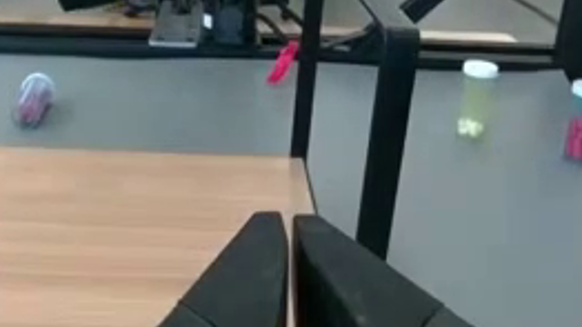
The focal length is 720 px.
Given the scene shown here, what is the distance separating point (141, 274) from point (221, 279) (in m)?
0.267

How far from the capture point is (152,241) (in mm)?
362

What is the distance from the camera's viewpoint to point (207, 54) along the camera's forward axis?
73.1 cm

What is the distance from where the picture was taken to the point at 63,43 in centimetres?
72.7

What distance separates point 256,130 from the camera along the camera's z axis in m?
0.609

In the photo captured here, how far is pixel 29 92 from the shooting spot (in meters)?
0.579

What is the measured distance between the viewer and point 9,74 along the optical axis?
66.3 centimetres

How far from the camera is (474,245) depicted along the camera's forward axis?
458 mm

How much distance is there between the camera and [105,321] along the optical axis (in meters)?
0.309

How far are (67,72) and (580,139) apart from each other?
1.502ft

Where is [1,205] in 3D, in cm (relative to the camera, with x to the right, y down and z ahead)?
(-15.7, 2.3, 37.6)

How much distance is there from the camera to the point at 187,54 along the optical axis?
733 millimetres

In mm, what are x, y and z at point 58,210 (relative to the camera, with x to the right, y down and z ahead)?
(-125, 25, 378)

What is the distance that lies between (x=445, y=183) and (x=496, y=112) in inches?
6.12

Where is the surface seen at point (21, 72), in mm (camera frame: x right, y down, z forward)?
(-262, -88, 671)

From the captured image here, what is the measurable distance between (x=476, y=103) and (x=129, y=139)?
0.936ft

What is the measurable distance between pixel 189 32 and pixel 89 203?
394 mm
